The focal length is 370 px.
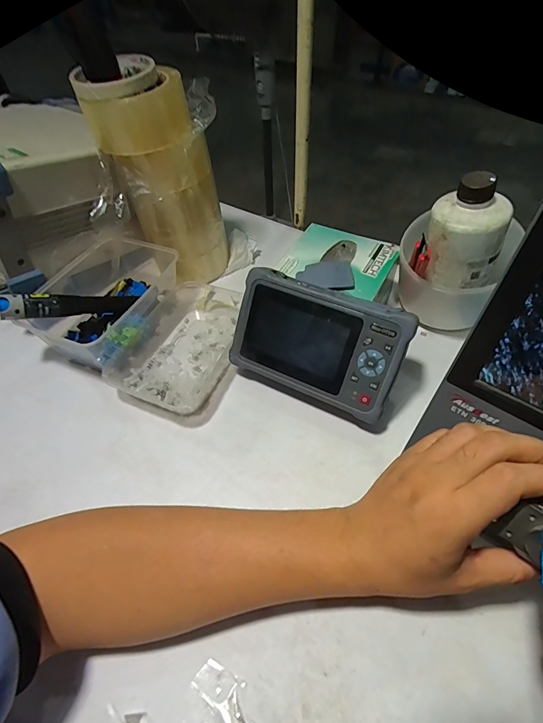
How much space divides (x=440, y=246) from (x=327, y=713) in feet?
1.291

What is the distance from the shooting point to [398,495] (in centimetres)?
24.5

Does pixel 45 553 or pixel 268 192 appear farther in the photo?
pixel 268 192

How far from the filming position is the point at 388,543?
239mm

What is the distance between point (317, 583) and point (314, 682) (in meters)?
0.073

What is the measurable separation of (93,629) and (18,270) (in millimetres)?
377

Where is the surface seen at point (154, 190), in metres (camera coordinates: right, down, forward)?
(-0.129, -0.189, 0.412)

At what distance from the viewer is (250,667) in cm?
26.5

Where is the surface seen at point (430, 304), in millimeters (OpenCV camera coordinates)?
(185, -67, 432)

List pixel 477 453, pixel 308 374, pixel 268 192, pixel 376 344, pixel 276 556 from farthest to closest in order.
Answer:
pixel 268 192
pixel 308 374
pixel 376 344
pixel 276 556
pixel 477 453

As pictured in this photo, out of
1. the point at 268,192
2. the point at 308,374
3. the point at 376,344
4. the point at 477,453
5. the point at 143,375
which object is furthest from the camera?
the point at 268,192

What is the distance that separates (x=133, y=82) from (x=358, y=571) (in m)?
0.466

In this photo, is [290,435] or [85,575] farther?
[290,435]

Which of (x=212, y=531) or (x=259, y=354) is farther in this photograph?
(x=259, y=354)

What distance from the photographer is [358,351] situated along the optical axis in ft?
1.131

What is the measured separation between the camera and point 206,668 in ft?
0.870

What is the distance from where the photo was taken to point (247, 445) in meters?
0.371

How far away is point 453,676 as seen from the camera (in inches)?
10.15

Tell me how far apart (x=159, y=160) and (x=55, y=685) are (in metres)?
0.462

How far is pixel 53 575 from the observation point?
0.231 meters

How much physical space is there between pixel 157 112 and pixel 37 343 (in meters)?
0.314

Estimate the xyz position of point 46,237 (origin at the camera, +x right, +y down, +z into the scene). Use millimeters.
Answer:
(-263, -144, 434)

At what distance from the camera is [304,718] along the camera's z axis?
24.8cm
